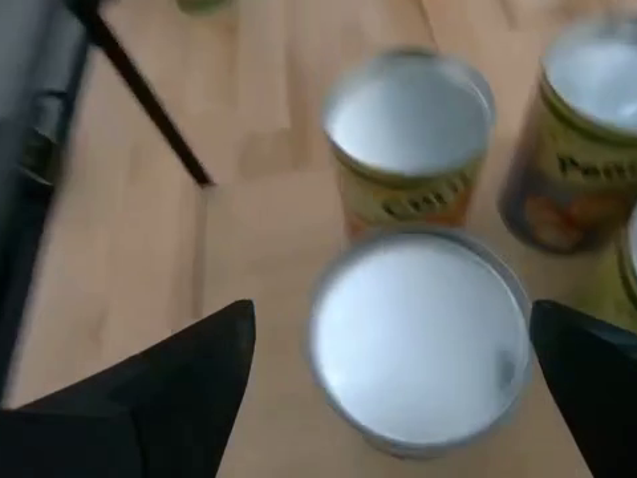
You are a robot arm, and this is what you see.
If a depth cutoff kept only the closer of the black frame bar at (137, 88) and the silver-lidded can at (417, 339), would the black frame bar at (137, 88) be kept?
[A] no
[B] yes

[A]

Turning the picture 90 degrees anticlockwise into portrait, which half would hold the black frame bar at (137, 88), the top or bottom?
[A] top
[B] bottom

[B]

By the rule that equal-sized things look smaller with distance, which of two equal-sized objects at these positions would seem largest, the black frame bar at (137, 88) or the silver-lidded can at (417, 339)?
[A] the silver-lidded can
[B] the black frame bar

[A]

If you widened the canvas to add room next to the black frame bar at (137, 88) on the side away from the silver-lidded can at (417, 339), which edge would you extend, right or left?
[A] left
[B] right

[A]

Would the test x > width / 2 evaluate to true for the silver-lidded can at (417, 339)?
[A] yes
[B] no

[A]

